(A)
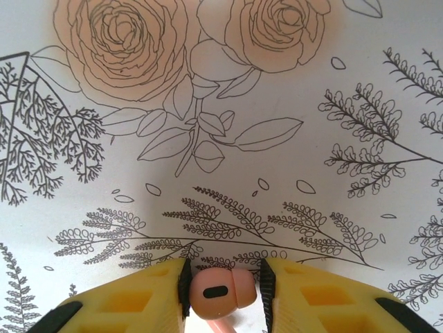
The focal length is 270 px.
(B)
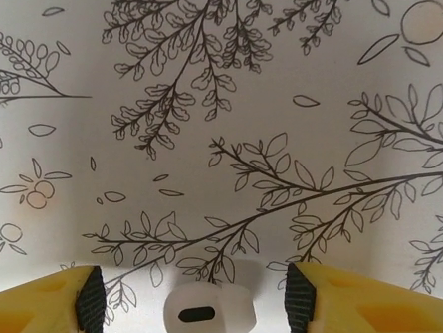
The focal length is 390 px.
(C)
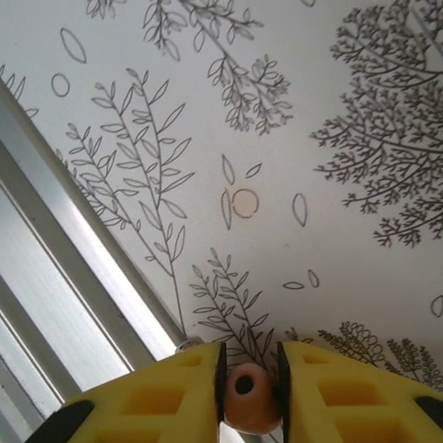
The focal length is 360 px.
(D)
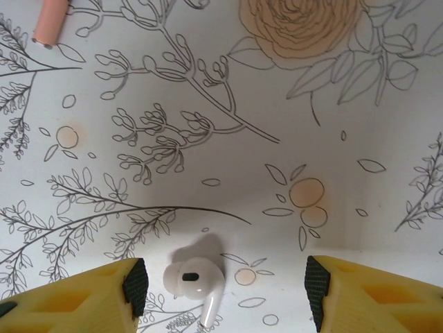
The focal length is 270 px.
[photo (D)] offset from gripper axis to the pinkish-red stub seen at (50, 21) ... 6 cm to the left; 8 cm up
